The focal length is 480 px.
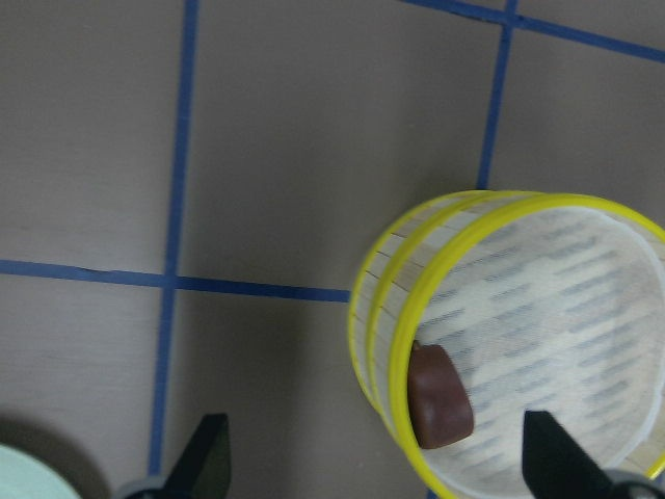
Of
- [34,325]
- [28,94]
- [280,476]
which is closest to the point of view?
[28,94]

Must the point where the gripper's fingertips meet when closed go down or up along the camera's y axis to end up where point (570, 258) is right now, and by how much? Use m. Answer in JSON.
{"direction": "up", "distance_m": 0.053}

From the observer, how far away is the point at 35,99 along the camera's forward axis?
319 millimetres

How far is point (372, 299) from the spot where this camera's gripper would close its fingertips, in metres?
0.158

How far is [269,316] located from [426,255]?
150 mm

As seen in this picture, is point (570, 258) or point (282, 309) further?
point (282, 309)

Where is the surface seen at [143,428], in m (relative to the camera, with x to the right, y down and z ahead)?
(-0.146, 0.136, 0.369)

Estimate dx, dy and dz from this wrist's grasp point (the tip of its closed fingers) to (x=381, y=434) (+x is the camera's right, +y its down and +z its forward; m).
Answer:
(0.028, 0.099, 0.254)

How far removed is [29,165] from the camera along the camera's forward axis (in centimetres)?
32.4

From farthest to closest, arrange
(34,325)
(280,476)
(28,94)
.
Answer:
(280,476) > (34,325) > (28,94)

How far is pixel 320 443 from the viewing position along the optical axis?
40.3 cm

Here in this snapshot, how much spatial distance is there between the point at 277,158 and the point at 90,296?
0.552ft

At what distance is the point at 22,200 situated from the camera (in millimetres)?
327

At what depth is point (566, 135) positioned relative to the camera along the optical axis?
41.6cm

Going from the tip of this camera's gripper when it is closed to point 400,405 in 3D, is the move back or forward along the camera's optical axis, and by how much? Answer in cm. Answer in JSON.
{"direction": "forward", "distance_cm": 11.4}

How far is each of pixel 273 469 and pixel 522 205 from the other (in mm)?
286

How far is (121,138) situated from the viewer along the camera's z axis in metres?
0.335

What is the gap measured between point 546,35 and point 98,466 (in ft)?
1.620

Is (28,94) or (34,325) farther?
(34,325)

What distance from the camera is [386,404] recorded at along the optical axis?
0.288m

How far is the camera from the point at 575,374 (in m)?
0.344

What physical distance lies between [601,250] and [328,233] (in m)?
0.194

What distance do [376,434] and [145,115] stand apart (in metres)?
0.312

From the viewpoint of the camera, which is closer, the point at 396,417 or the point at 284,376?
the point at 396,417

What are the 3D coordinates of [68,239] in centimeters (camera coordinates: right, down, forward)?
(-18.7, -0.8, 33.7)

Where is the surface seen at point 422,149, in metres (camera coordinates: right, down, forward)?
(0.070, -0.082, 0.387)

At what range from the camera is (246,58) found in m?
0.347
